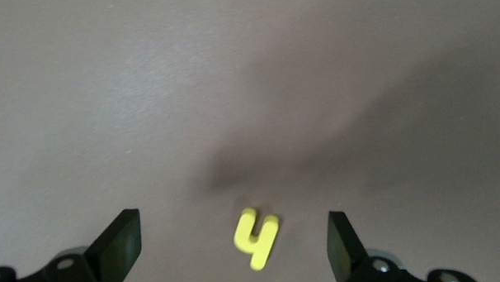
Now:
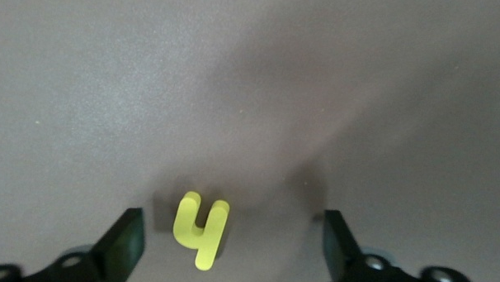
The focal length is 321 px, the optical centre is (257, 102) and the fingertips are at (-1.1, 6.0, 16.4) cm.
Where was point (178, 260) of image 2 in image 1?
[236, 262]
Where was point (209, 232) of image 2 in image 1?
[262, 240]
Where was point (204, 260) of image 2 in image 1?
[257, 262]
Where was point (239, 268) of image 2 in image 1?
[285, 268]
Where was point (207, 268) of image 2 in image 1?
[260, 268]
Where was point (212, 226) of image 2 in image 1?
[265, 235]
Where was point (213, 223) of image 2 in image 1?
[266, 233]
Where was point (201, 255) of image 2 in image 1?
[255, 258]
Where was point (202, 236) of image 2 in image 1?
[257, 243]
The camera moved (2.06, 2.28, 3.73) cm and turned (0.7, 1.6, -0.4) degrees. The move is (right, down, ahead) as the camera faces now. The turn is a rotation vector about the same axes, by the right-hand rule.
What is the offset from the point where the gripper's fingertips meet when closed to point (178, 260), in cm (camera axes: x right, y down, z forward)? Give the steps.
In image 1: (236, 262)
Lens distortion: small
Corrected for the turn = (236, 262) rotated by (-0.7, -1.6, 0.4) degrees = (226, 267)
Parallax in x = 226 - 178 = 48 px
Pixels from centre = 226 - 257 = -31 px
Depth = (focal length * move right - pixels from centre * move ahead) / parallax = (321 * 2.06 - (-31) * 3.73) / 48 = (661.26 - (-115.63)) / 48 = 776.89 / 48 = 16.2 cm
Right of the camera = (x - centre x) * depth / focal length = (178 - 257) * 16.2 / 321 = -4.0 cm
Down from the camera = (y - centre y) * depth / focal length = (260 - 102) * 16.2 / 321 = 8.0 cm
Offset = (right, down, depth) - fingertips = (-4.0, 8.0, 16.2) - (-1.1, 6.0, 16.4) = (-2.9, 2.0, -0.2) cm
Between the fingers? no
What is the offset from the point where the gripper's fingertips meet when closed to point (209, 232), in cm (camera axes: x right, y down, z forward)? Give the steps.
In image 1: (262, 240)
Lens distortion: small
Corrected for the turn = (262, 240) rotated by (-0.7, -1.6, 0.4) degrees = (252, 245)
Parallax in x = 252 - 209 = 43 px
Pixels from centre = 252 - 257 = -5 px
Depth = (focal length * move right - pixels from centre * move ahead) / parallax = (321 * 2.06 - (-5) * 3.73) / 43 = (661.26 - (-18.65)) / 43 = 679.91 / 43 = 15.8 cm
Right of the camera = (x - centre x) * depth / focal length = (209 - 257) * 15.8 / 321 = -2.4 cm
Down from the camera = (y - centre y) * depth / focal length = (232 - 102) * 15.8 / 321 = 6.4 cm
Offset = (right, down, depth) - fingertips = (-2.4, 6.4, 15.8) - (-1.1, 6.0, 16.4) = (-1.3, 0.4, -0.6) cm
Between the fingers? yes
